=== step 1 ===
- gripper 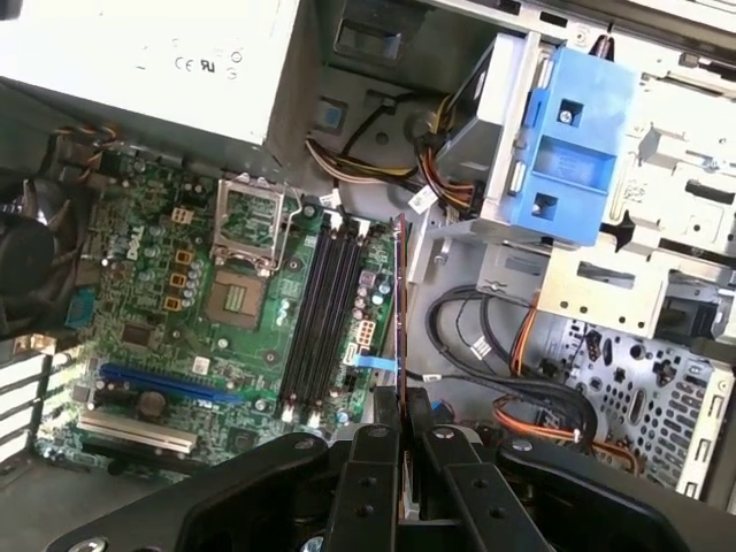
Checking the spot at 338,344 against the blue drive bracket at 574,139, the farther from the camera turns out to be the spot at 338,344.
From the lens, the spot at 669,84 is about 21.3 cm away.
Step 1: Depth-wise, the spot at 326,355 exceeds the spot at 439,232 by 5.1 cm.
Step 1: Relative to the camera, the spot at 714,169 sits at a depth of 21.6 cm.
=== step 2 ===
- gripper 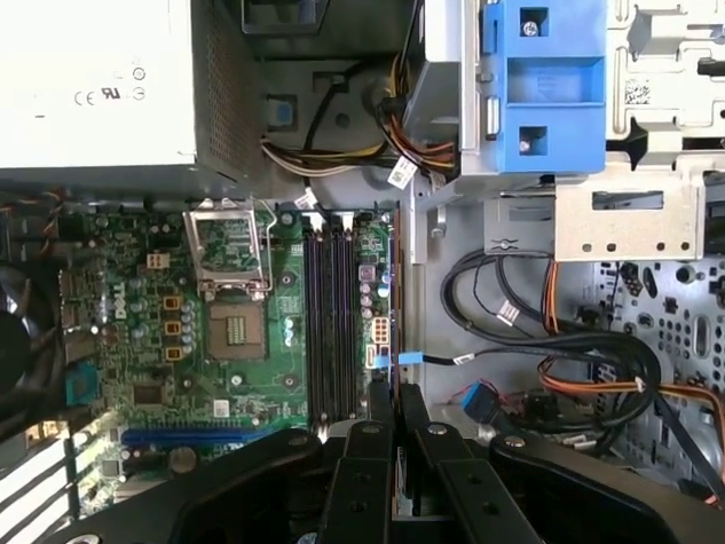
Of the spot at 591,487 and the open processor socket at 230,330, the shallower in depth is the spot at 591,487.
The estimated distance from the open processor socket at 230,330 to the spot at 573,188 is 24.4 cm.
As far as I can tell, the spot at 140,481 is 33.0 cm from the camera.
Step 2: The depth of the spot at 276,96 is 32.5 cm.
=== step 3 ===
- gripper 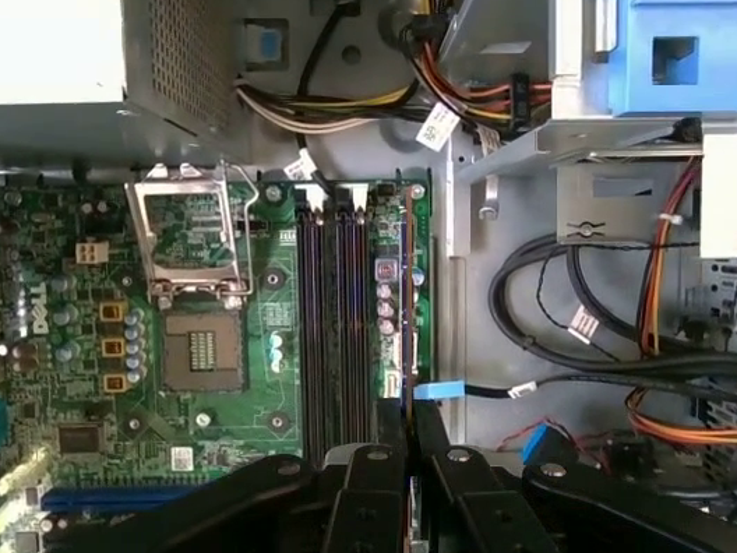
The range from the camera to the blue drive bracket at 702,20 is 12.3 cm.
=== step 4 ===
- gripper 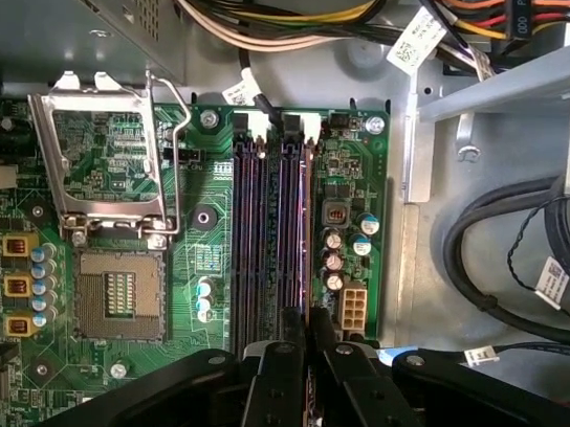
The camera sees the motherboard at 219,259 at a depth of 18.6 cm.
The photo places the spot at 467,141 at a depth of 17.5 cm.
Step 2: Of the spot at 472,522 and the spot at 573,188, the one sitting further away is the spot at 573,188.
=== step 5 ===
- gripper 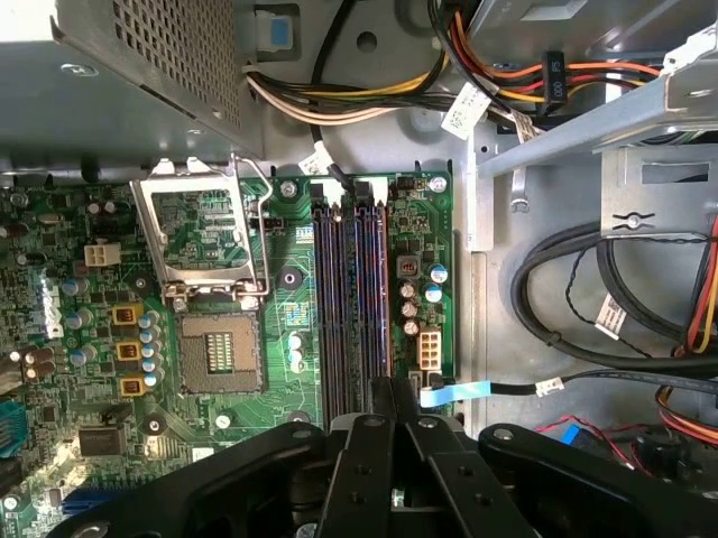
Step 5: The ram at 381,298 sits 21.0 cm from the camera.
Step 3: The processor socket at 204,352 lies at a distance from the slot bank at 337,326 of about 7.0 cm.
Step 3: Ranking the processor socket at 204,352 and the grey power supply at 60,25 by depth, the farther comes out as the processor socket.
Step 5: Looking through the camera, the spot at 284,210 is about 21.5 cm away.
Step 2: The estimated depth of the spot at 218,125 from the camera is 21.0 cm.
